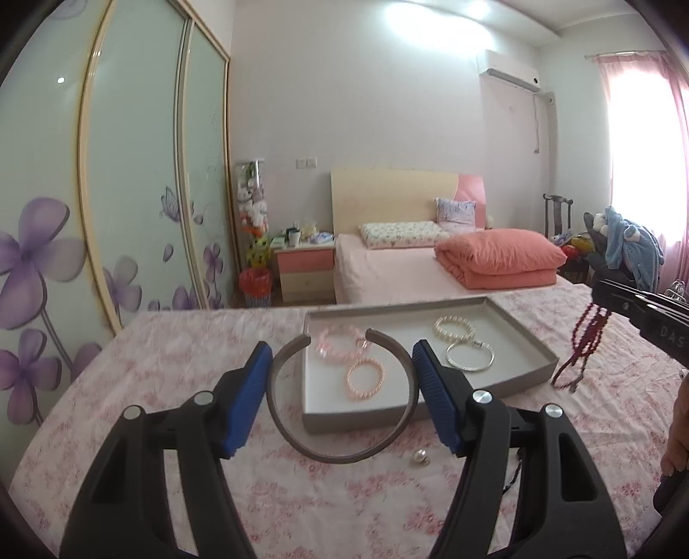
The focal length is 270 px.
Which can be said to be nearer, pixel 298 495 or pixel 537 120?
pixel 298 495

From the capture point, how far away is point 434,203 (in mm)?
2234

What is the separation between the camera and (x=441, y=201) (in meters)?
2.142

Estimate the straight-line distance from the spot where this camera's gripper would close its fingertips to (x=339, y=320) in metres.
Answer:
0.291

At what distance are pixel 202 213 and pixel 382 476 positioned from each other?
1.783 meters

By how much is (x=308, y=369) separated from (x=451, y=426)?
0.926ft

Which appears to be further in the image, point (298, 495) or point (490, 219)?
point (490, 219)

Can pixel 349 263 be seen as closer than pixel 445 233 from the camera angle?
Yes

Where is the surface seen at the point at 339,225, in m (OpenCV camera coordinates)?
(-0.032, -0.468, 2.229)

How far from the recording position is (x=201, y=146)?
144.6 centimetres

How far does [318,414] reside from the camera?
0.223 meters

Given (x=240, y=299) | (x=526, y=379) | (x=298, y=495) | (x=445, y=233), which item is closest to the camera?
(x=298, y=495)

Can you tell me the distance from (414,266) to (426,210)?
93.3cm

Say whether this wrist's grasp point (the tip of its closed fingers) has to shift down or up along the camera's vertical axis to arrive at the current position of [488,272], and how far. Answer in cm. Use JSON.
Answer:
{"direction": "up", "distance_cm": 7.4}

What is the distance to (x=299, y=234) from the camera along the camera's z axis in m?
2.082

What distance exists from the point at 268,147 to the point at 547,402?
2.372 meters

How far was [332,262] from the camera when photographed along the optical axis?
80.58 inches

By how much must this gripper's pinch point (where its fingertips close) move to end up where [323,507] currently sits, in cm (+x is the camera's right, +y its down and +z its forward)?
(-1.6, 15.3, 2.8)

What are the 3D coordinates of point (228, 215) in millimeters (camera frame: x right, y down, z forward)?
(-985, -565, 2083)

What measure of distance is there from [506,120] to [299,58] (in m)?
2.181

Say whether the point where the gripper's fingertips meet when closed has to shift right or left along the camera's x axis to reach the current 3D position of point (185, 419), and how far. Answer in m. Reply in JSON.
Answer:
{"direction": "left", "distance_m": 0.047}

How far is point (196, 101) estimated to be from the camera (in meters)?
1.256

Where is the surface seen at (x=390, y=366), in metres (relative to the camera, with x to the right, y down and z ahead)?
(0.062, 0.113, 0.334)

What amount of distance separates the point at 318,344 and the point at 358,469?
0.200 metres

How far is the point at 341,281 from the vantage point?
1.630 meters

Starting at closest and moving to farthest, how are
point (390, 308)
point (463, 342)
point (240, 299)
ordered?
1. point (463, 342)
2. point (390, 308)
3. point (240, 299)

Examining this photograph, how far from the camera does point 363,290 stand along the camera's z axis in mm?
1295
